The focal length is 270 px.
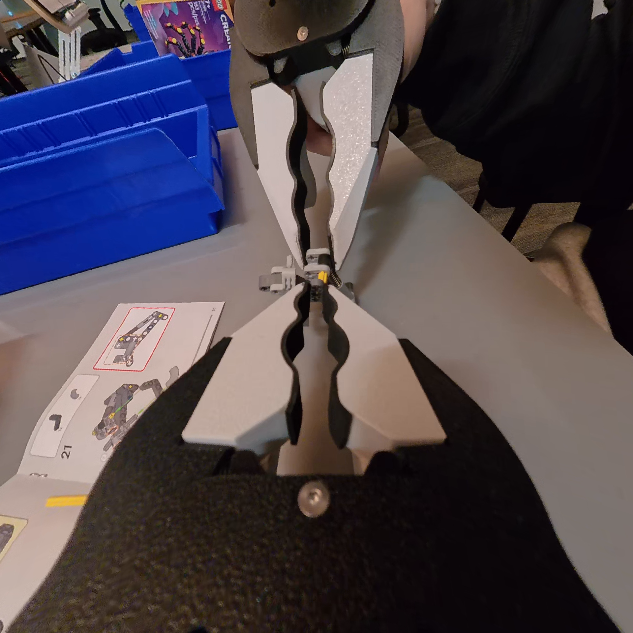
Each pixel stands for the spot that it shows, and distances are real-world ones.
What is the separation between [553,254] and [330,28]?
0.996ft

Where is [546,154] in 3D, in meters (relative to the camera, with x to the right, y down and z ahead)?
(0.198, -0.140, 0.229)

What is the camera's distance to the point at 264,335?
0.097 m

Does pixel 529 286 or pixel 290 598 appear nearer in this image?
pixel 290 598

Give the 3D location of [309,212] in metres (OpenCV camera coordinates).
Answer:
(-0.008, -0.108, 0.276)

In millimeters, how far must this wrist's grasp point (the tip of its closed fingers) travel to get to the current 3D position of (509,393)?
128

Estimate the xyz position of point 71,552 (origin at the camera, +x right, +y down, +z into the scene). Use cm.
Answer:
(-4.3, 4.1, 4.6)

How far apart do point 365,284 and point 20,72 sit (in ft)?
15.570

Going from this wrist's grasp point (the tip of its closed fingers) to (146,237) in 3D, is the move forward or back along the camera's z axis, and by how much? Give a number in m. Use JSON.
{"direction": "forward", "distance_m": 0.107}

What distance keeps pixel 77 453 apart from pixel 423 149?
2072 mm

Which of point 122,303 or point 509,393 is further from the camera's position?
point 122,303

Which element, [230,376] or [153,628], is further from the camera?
[230,376]

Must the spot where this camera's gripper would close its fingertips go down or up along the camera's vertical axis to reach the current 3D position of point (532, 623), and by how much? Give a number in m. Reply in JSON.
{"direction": "down", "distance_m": 0.057}

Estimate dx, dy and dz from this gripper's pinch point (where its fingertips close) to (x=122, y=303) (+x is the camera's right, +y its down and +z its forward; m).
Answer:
(-0.176, 0.003, 0.089)

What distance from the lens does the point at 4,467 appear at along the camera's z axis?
0.571ft

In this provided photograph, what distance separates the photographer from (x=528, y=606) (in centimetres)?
3.9

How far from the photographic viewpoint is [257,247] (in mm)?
257

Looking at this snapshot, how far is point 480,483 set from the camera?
56 millimetres

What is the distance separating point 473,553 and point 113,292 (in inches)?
12.05

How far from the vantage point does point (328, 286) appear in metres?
0.131

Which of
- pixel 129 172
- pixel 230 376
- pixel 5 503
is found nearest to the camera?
pixel 230 376

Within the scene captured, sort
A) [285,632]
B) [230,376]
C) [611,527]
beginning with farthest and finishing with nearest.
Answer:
[611,527] > [230,376] > [285,632]

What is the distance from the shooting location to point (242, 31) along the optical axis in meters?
0.138

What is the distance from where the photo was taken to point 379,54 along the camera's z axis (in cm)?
12.5

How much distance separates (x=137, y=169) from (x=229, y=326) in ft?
0.458

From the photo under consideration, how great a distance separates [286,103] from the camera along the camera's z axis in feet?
0.466

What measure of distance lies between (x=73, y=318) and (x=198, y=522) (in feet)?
0.918
